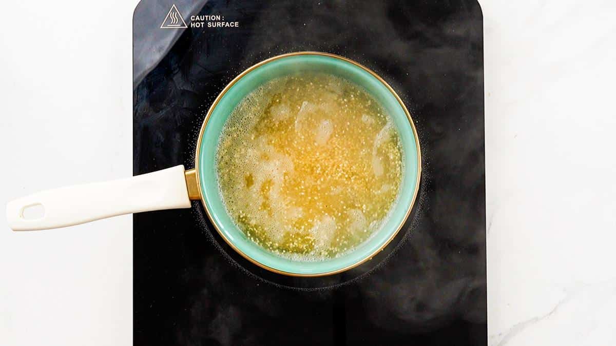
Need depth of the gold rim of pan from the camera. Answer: 58.2cm
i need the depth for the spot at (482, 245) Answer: 61.1cm
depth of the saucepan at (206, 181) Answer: 58.7cm
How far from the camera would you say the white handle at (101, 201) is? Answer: 56.7cm
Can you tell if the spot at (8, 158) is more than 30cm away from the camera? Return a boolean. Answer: true
